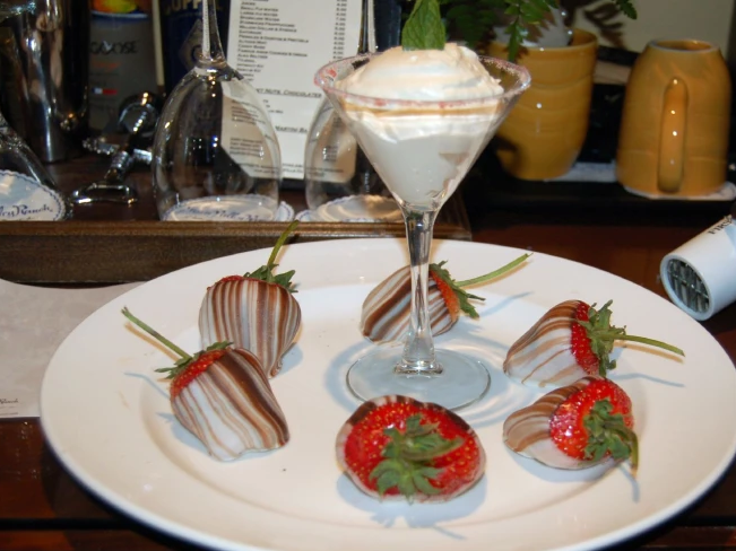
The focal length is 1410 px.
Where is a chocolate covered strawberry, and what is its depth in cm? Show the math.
Position in the image: (570, 346)
Edges: (504, 361), (678, 348)
Size in the image = √((678 - 504)² + (361 - 348)²) = 174 px
Physical size ≈ 7.3 cm
Distance from the camera = focal length · physical size / size in the image = 1410 · 7.3 / 174 = 59.2 cm
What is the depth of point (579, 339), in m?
0.58
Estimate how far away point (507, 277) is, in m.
0.69
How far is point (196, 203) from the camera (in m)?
0.78
